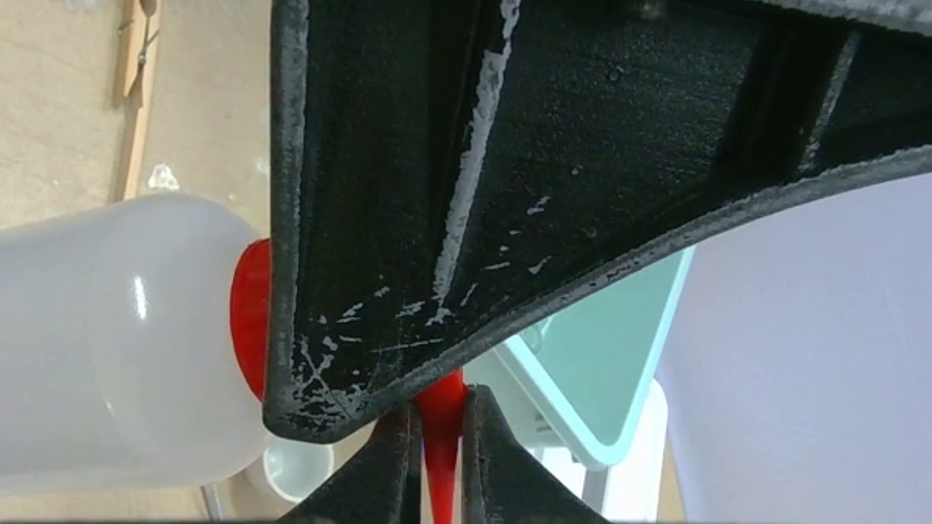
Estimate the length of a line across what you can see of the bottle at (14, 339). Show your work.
Physical span ≈ 5.2 cm
Opposite edges: (8, 230), (24, 493)
Apparent span = √((24 − 8)² + (493 − 230)²) = 263 px
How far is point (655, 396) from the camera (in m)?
0.705
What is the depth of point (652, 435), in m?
0.679
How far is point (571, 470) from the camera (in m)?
0.574
